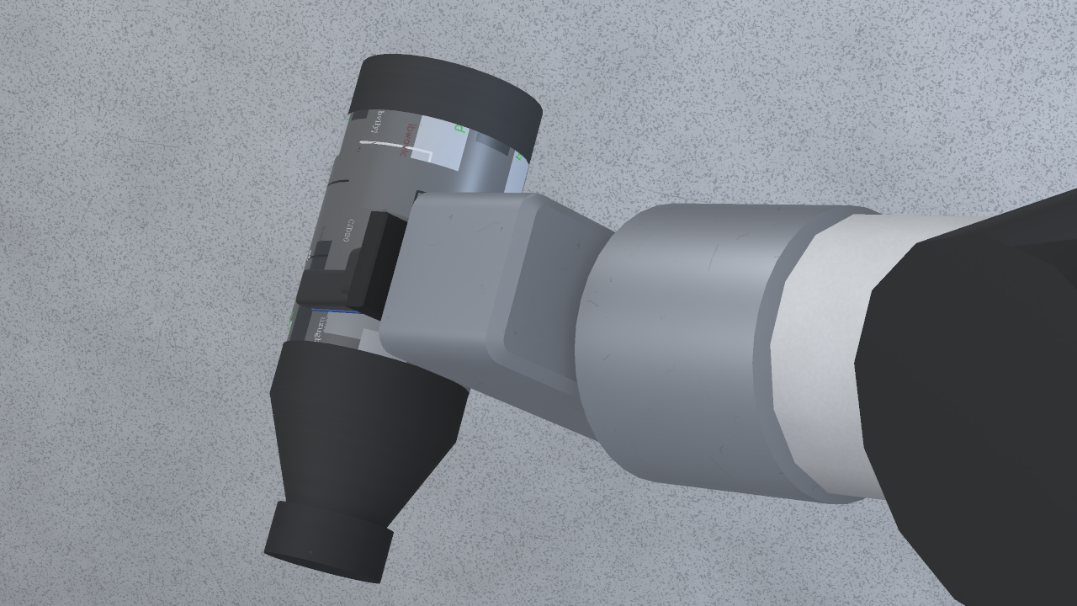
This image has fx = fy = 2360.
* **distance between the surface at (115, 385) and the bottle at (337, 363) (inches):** 27.5
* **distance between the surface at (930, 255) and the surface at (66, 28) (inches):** 31.9
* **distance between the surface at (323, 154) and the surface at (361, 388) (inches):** 23.2
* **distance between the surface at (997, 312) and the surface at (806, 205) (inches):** 3.6
